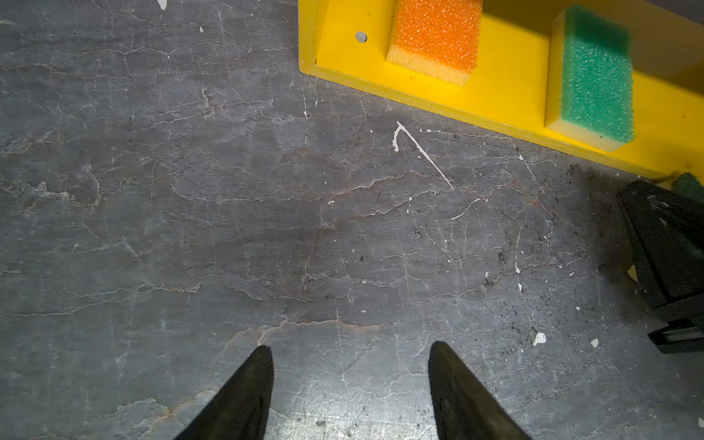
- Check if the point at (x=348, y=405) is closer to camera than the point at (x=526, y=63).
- Yep
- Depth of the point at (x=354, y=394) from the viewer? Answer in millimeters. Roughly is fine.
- The point at (x=354, y=394) sits about 175mm away.
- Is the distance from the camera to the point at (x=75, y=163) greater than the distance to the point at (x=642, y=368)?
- Nope
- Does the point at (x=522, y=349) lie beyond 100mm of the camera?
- Yep
